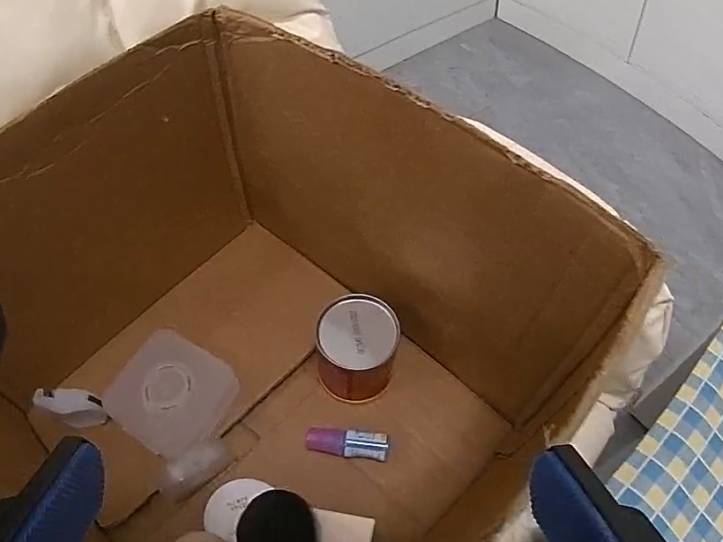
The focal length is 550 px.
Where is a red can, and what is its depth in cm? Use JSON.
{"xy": [356, 346], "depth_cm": 34.4}
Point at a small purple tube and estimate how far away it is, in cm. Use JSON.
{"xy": [349, 440], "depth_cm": 35.1}
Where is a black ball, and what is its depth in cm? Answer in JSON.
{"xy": [275, 530], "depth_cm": 29.5}
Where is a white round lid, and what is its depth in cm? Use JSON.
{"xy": [234, 502], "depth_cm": 33.2}
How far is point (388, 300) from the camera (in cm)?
38.9
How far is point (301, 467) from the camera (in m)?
0.363
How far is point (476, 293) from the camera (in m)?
0.302
